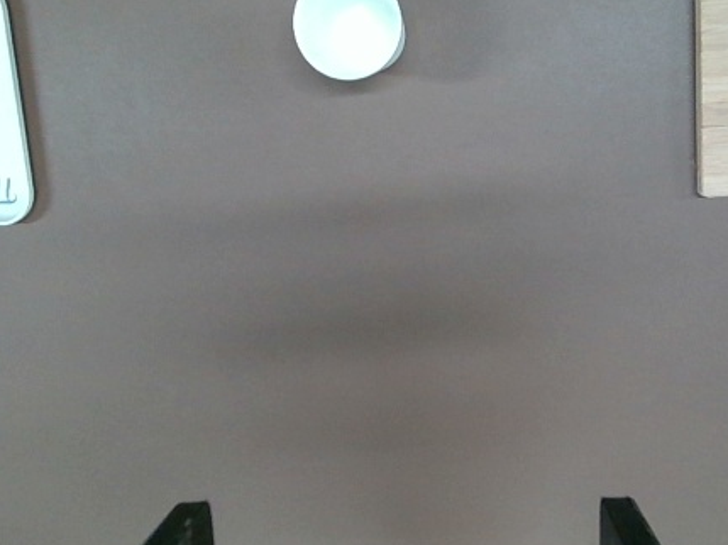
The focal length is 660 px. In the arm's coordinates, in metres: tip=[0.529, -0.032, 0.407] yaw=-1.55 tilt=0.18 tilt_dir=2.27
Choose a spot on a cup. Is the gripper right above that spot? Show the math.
Cup: pixel (349, 22)
Where the gripper would land: (499, 231)
Error right in the image ≈ -0.110 m
Error up in the image ≈ 0.166 m
Image right, in the arm's axes = (cos(yaw), sin(yaw)) = (cos(-1.55), sin(-1.55)) = (0.021, -1.000)
Image up, in the arm's axes = (-sin(yaw), cos(yaw)) = (1.000, 0.021)
Move = error right × image right + error up × image up = -0.110 × (0.021, -1.000) + 0.166 × (1.000, 0.021) = (0.164, 0.113) m
Goal = tip + move = (0.529, -0.032) + (0.164, 0.113) = (0.693, 0.081) m
Distance to move = √(0.164² + 0.113²) = 0.199 m
Lined up (within 0.02 m)? 0.199 ≥ 0.02, so no
